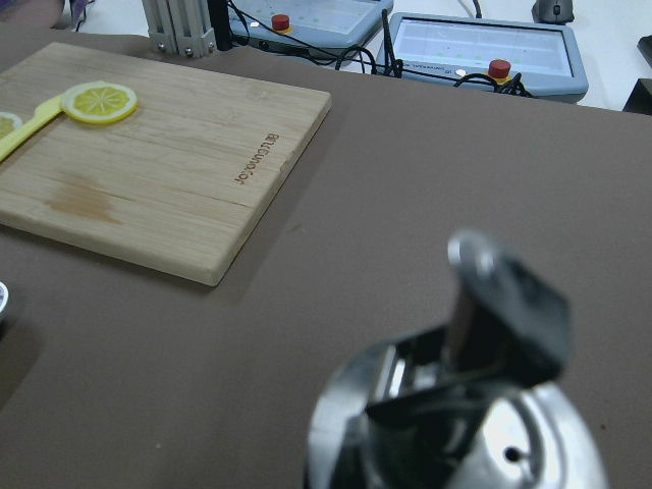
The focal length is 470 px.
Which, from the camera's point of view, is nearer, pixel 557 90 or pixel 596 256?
pixel 596 256

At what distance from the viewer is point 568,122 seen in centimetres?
45.0

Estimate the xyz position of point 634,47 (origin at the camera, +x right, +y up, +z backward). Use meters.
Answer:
(0.525, 0.335, -0.802)

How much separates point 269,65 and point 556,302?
46.0cm

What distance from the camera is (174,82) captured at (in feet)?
1.525

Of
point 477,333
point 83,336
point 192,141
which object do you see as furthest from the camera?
point 192,141

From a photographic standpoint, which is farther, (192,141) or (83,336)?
(192,141)

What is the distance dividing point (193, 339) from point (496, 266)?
0.703 ft

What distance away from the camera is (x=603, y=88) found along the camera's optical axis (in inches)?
27.61

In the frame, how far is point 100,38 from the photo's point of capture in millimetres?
559

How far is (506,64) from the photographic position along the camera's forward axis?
641mm

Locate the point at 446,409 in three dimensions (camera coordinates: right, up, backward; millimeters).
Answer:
(32, -44, -125)

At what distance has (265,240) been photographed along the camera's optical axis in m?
0.340

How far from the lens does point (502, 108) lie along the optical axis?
0.465 m

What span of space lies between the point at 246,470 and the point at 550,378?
0.171 m

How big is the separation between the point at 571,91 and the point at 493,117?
0.867ft

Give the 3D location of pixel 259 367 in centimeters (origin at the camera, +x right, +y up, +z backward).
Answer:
(-3.9, -7.1, -27.1)

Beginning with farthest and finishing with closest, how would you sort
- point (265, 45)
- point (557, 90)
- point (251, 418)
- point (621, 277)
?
point (265, 45) > point (557, 90) > point (621, 277) > point (251, 418)

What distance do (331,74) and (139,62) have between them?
202 millimetres

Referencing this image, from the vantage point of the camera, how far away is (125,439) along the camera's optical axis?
0.242 metres

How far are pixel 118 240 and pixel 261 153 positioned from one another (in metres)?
0.131

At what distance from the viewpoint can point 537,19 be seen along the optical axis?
879mm

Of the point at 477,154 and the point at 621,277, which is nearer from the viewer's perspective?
the point at 621,277
